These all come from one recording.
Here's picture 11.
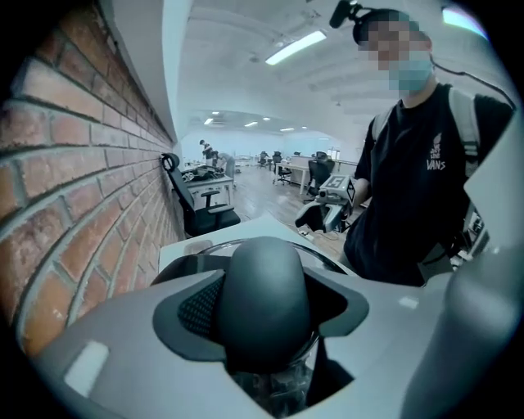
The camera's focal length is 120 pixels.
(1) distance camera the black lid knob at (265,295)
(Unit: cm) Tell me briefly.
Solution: Close to 8.0 cm.
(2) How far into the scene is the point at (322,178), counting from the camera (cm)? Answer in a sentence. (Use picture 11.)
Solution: The point at (322,178) sits about 209.2 cm away.
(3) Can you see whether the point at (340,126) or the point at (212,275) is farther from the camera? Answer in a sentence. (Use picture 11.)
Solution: It's the point at (340,126).
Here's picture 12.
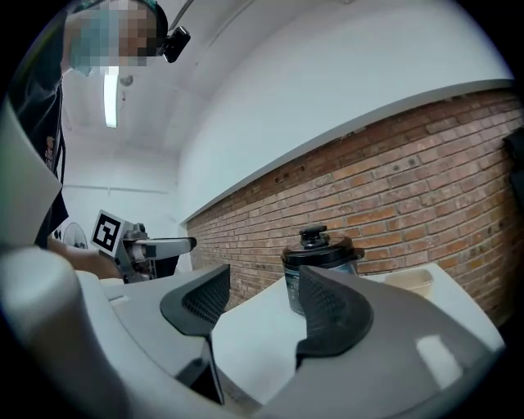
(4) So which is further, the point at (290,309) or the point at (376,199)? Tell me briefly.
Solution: Probably the point at (376,199).
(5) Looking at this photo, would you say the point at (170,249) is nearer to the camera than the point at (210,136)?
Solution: yes
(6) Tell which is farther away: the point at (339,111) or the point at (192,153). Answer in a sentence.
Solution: The more distant is the point at (192,153).
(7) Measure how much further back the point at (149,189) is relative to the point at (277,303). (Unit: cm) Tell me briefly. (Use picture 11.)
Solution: Estimated 41.7 cm.
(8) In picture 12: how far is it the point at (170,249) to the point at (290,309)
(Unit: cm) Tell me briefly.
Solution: Around 45.1 cm, point to point.
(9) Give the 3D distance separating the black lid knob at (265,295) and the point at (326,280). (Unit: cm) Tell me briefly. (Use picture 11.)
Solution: Close to 4.6 cm.
